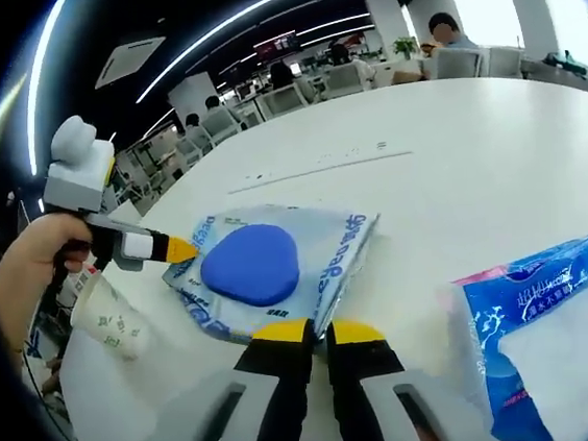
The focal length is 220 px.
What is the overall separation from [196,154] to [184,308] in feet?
13.245

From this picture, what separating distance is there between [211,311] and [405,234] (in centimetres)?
16.8

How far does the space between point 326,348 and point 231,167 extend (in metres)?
0.490

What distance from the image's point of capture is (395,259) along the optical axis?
14.7cm

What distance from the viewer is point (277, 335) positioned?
0.091 meters

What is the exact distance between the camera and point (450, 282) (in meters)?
0.113

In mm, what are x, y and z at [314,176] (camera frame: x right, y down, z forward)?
(28, -60, 298)

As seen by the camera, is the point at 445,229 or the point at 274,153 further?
the point at 274,153

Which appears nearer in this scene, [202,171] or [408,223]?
[408,223]

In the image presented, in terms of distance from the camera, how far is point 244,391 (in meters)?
0.052

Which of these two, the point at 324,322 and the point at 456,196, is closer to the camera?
the point at 324,322

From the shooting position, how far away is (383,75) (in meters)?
2.385

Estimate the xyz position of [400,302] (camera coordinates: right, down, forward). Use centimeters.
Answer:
(6.6, 5.2, 12.1)

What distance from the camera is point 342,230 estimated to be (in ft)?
0.535

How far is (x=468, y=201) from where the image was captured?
151 millimetres

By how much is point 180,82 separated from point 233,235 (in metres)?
5.948

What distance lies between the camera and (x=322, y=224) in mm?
177

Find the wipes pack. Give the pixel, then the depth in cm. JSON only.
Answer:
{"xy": [274, 269], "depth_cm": 16.2}
